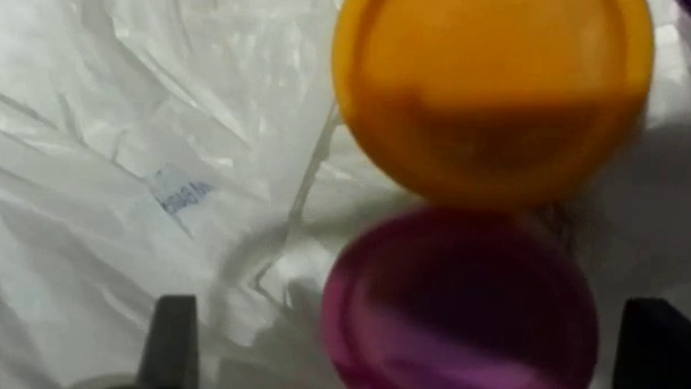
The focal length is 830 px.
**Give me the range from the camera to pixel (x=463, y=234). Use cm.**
The camera is 15.5cm from pixel (x=463, y=234).

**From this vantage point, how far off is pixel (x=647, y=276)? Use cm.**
Its depth is about 17.8cm.

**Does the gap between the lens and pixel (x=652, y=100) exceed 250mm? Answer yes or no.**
no

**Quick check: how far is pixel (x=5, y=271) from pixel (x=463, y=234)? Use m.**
My estimate is 0.129m.

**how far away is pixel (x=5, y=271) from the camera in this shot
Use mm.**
About 215mm from the camera.

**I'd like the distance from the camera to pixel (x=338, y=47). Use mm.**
146mm.

